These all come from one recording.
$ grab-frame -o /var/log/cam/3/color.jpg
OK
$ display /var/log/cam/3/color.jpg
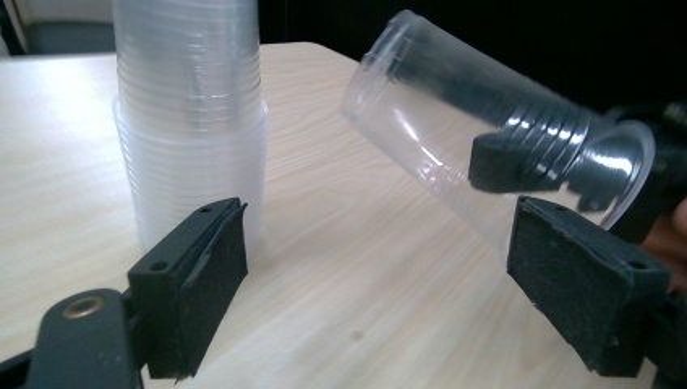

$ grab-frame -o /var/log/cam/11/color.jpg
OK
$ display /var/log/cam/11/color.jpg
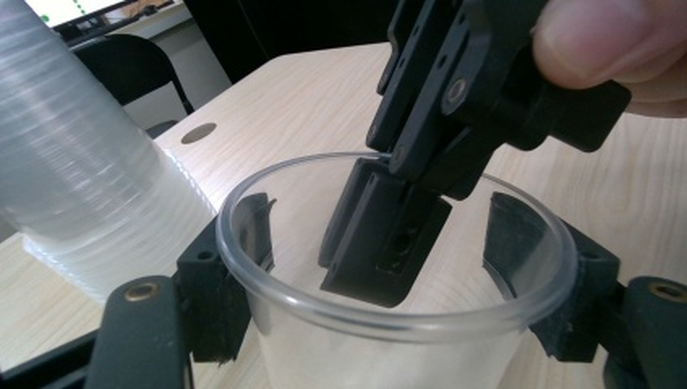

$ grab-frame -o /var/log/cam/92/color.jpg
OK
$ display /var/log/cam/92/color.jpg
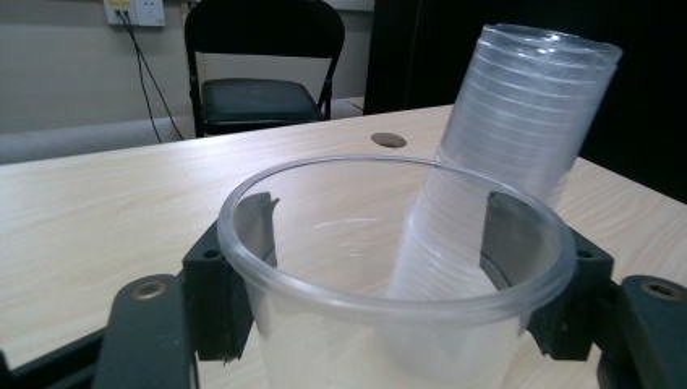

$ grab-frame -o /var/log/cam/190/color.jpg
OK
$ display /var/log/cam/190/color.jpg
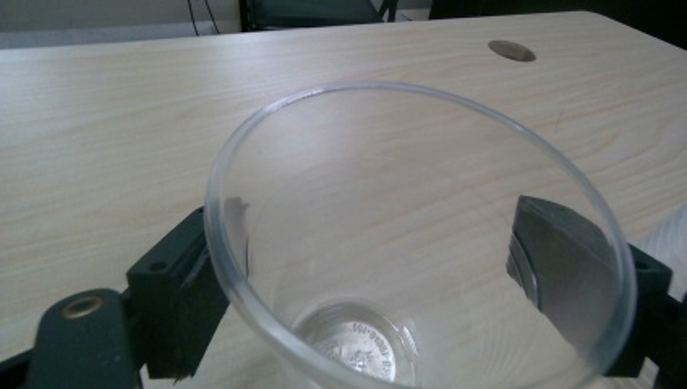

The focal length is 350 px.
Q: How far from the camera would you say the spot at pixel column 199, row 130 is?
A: 21 cm.
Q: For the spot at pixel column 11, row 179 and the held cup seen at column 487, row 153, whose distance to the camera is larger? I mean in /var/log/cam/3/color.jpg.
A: The spot at pixel column 11, row 179.
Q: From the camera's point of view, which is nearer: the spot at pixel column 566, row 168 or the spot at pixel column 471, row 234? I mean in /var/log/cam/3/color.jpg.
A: The spot at pixel column 566, row 168.
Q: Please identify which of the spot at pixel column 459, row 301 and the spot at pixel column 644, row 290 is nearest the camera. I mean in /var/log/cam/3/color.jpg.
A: The spot at pixel column 644, row 290.
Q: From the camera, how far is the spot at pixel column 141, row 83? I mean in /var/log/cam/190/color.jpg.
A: 24 cm.
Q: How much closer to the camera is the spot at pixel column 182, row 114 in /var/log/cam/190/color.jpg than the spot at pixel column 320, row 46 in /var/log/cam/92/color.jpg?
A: 82 cm.
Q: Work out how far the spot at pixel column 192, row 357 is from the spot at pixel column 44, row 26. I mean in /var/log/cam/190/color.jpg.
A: 142 cm.
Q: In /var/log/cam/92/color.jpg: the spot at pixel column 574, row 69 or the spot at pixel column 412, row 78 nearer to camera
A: The spot at pixel column 574, row 69.
